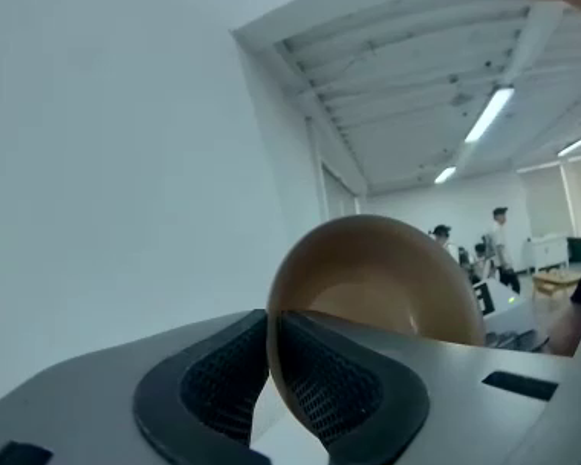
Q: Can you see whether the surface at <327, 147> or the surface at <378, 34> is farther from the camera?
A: the surface at <327, 147>
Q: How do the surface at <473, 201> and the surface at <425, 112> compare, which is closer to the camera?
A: the surface at <425, 112>
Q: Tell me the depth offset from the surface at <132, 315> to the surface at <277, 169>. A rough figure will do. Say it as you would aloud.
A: seventy-six centimetres
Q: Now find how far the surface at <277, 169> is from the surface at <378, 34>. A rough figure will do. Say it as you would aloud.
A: one hundred twenty-one centimetres
